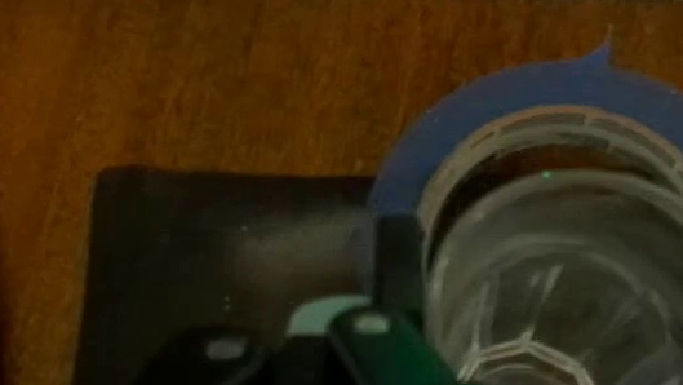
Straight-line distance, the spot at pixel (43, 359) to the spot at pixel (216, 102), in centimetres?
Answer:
About 10 centimeters
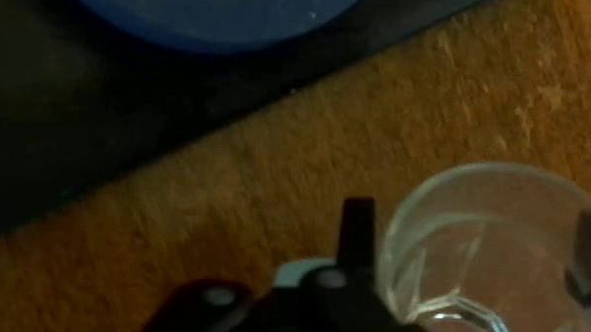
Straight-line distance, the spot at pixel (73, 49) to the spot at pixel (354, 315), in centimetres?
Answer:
About 13 centimeters
